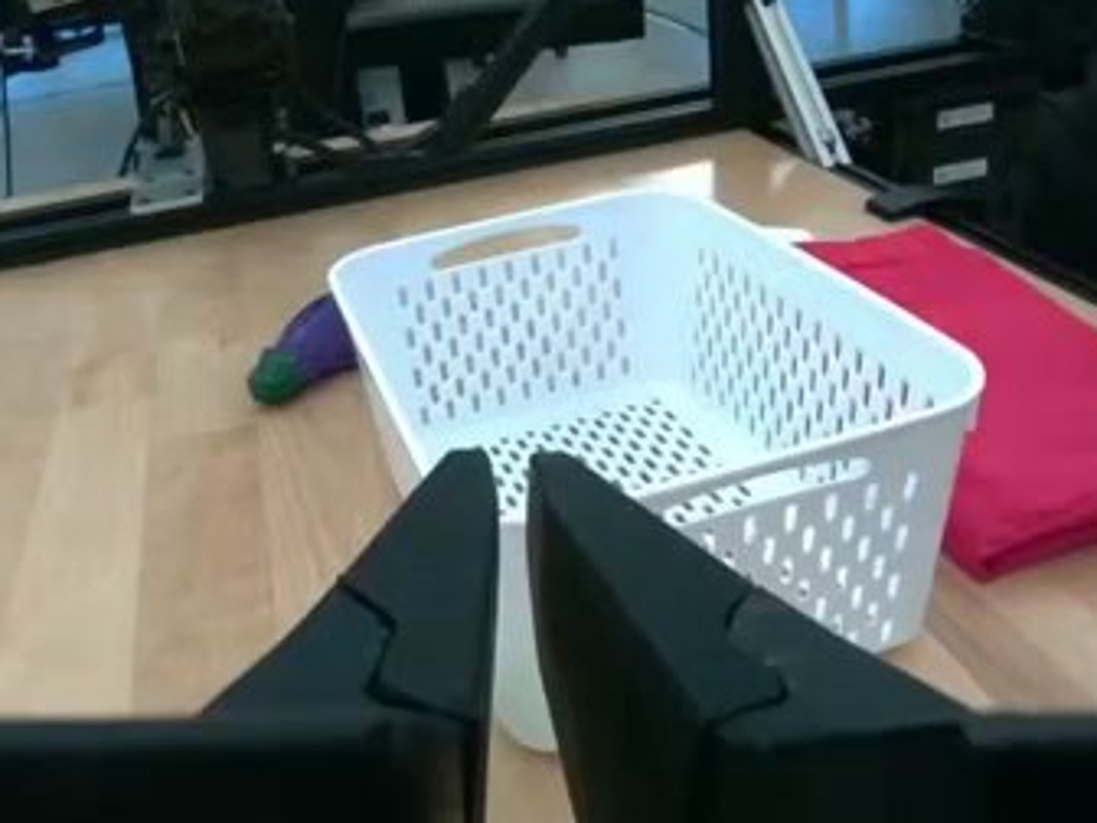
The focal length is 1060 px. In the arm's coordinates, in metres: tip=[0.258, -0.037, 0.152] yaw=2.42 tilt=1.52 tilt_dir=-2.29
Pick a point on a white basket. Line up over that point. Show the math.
White basket: at (618, 331)
Where the gripper would land: below the picture
Error right in the picture: about 0.056 m
Error up in the picture: about 0.313 m
Picture right, in the arm's axes = (cos(yaw), sin(yaw)) = (cos(2.42), sin(2.42)) = (-0.751, 0.661)
Picture up, in the arm's axes = (-sin(yaw), cos(yaw)) = (-0.661, -0.751)
Move = error right * picture right + error up * picture up = 0.056 * (-0.751, 0.661) + 0.313 * (-0.661, -0.751) = (-0.249, -0.198) m
New position = tip + move = (0.258, -0.037) + (-0.249, -0.198) = (0.009, -0.235) m
Length of the move = sqrt((-0.249)^2 + (-0.198)^2) = 0.318 m
Lined up before moving (within 0.02 m)? 0.318 >= 0.02, so no
